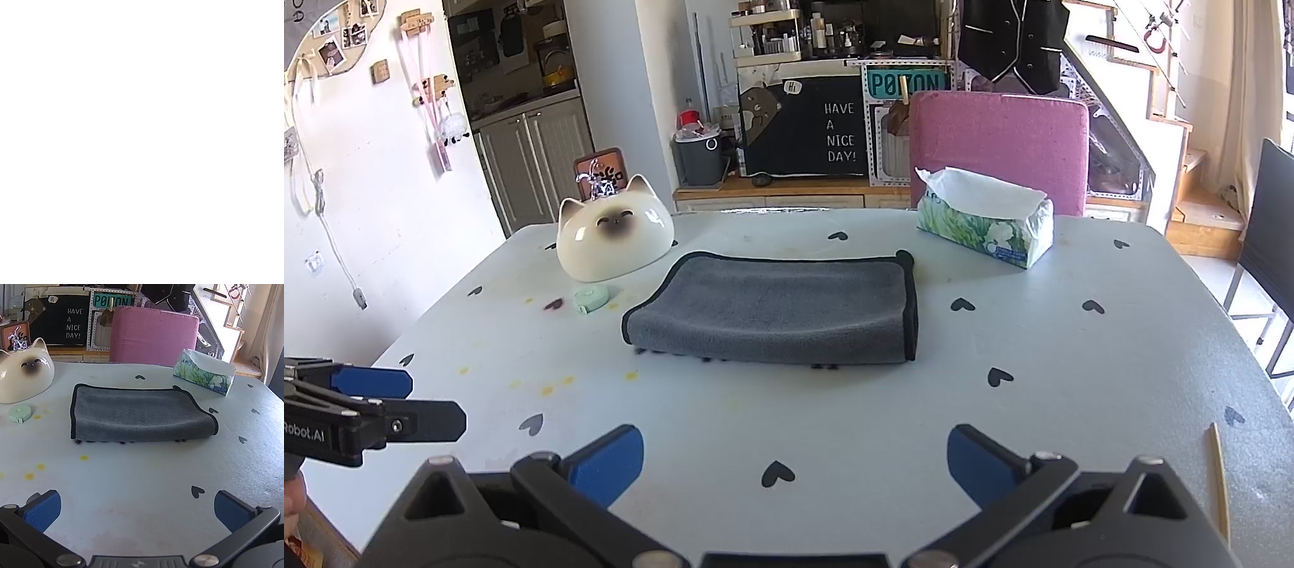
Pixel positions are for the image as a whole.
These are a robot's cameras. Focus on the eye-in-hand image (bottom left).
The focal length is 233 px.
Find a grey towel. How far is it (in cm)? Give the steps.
Position in the image: (139, 413)
Endpoints: (70, 412), (213, 415)
Span in pixels = sqrt((213 - 70)^2 + (415 - 412)^2) = 143 px
Physical span ≈ 29.4 cm
Depth = focal length * physical span / span in pixels = 233 * 29.4 / 143 = 47.9 cm
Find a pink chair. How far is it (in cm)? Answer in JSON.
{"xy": [153, 335], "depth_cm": 175.6}
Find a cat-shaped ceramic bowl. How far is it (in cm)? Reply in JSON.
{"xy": [18, 378], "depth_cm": 43.5}
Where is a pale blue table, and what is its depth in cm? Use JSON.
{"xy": [122, 485], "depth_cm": 35.2}
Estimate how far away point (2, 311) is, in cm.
179.6
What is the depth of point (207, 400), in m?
0.61
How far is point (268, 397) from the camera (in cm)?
70.6
